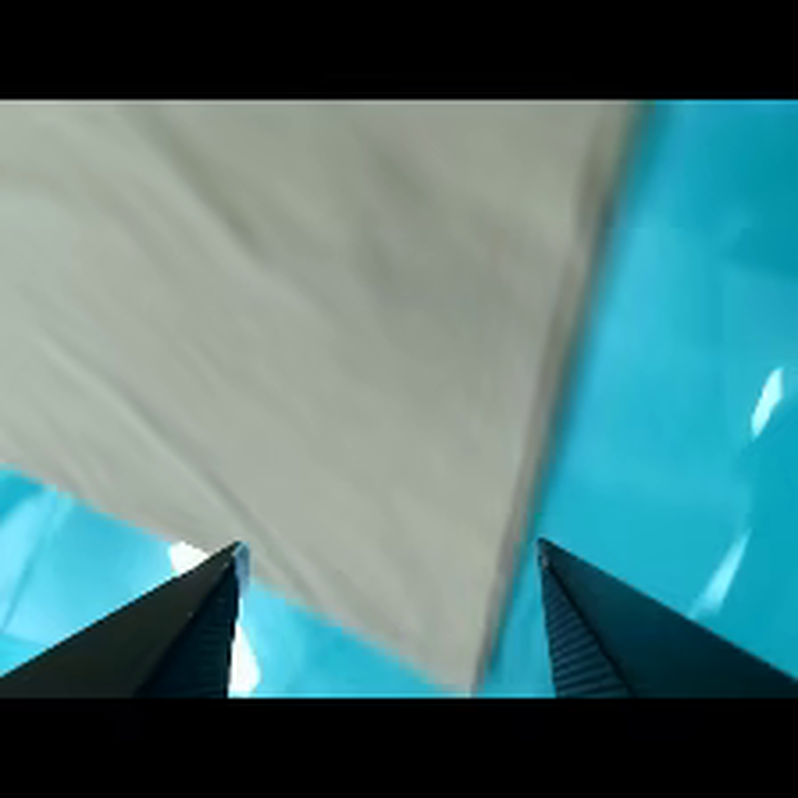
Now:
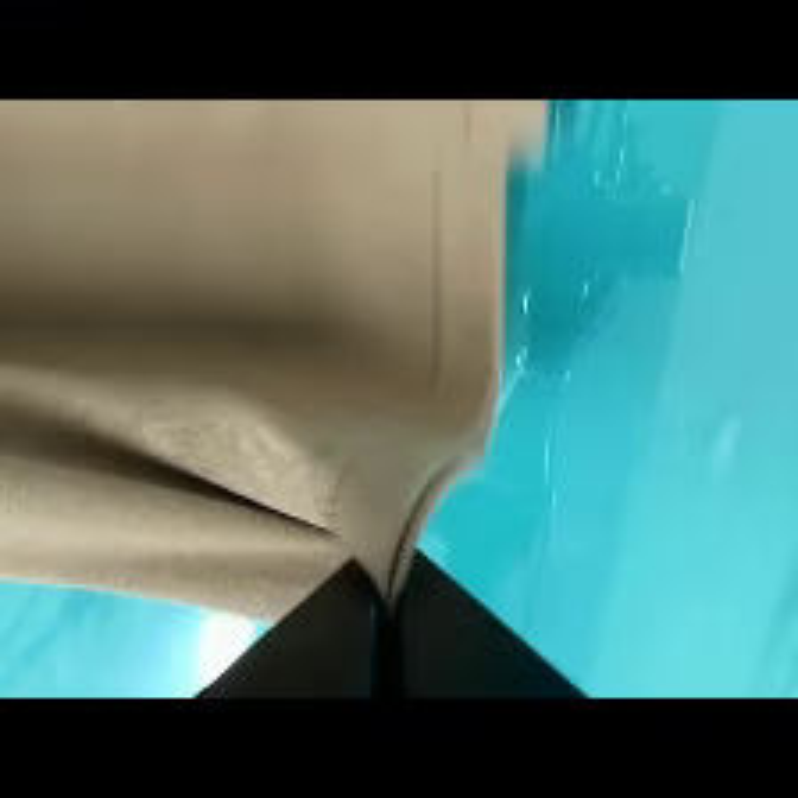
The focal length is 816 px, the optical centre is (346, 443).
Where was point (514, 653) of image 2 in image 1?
on the gripper
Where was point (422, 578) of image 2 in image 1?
on the gripper
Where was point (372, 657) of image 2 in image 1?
on the gripper
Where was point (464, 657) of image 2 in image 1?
on the gripper
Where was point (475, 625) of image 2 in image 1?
on the gripper
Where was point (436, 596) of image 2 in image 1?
on the gripper
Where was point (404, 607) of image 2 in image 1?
on the gripper
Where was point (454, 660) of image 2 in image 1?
on the gripper
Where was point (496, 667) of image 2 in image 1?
on the gripper
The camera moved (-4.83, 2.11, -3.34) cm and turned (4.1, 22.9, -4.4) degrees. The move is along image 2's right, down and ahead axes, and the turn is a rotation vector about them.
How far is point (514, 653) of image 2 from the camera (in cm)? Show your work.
In image 1: it moves with the camera, so can't triangulate
Estimated depth ≈ 11.8 cm
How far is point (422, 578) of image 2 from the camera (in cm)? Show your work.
In image 1: it moves with the camera, so can't triangulate
Estimated depth ≈ 14.5 cm
